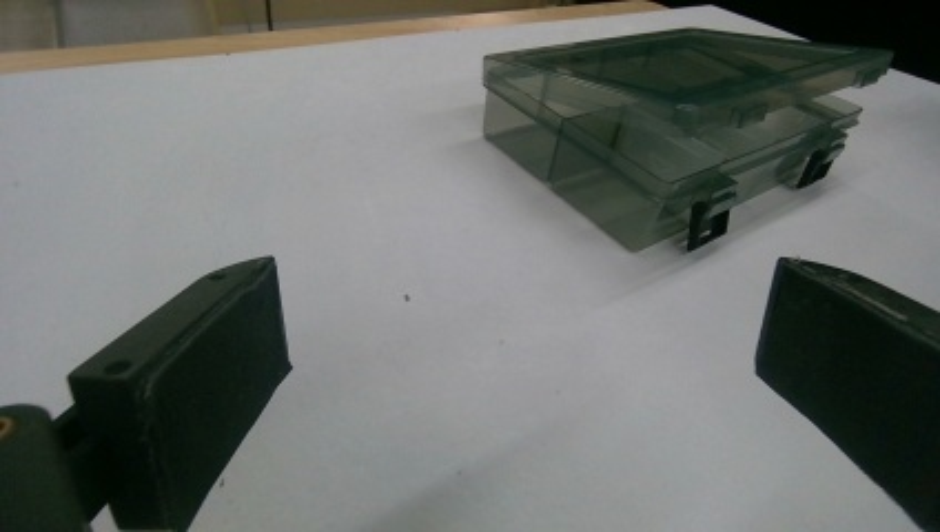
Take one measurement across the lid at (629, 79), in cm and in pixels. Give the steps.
Real size ≈ 22.1 cm
Endpoints: (486, 79), (874, 79)
Size in pixels = 874 - 486 = 388 px
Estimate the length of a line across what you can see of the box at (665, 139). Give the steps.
Real size ≈ 20.5 cm
Endpoints: (488, 139), (845, 139)
Size in pixels = 845 - 488 = 357 px
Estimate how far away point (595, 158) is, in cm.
22.5
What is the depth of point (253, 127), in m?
0.280
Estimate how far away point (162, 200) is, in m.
0.225
